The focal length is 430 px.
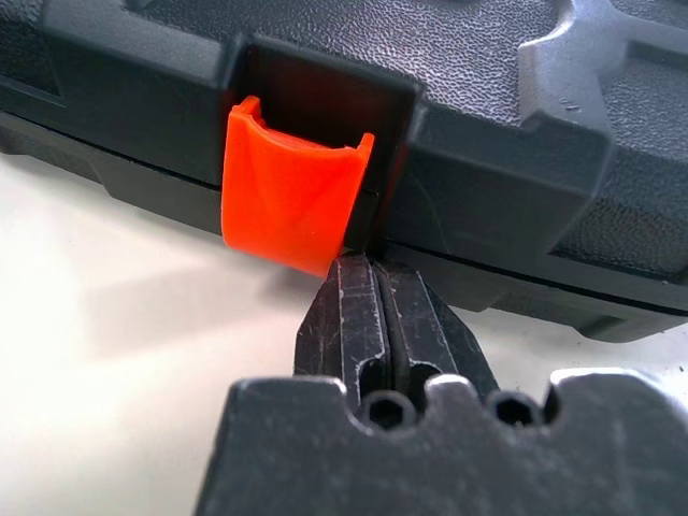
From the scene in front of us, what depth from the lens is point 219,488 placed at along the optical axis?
0.04m

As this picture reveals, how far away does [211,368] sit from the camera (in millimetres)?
114

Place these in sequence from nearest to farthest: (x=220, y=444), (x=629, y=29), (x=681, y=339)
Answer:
(x=220, y=444) < (x=629, y=29) < (x=681, y=339)

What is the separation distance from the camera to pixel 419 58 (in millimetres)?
85

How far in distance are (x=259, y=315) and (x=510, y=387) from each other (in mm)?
75

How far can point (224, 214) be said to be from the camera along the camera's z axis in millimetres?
92

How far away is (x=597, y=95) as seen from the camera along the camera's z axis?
0.283 feet

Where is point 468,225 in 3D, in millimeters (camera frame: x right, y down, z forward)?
(28, -6, 90)

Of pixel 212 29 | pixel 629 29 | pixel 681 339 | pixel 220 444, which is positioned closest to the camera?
pixel 220 444

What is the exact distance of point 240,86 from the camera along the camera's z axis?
0.271ft

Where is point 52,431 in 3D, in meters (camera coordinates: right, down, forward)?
(-0.068, 0.042, 0.100)

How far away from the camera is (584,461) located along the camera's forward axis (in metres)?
0.04

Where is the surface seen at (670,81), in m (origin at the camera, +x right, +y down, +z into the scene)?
(0.078, -0.041, 0.098)

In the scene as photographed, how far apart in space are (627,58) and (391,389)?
96 millimetres

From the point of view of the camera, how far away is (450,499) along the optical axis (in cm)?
3.9

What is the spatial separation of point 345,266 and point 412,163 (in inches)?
0.97

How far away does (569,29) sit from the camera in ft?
0.32

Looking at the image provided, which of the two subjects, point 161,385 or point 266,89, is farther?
point 161,385

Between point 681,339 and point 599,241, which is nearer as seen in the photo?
point 599,241

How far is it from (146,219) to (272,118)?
64 mm

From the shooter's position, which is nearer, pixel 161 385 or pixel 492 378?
pixel 492 378

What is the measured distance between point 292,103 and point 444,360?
5.9 centimetres
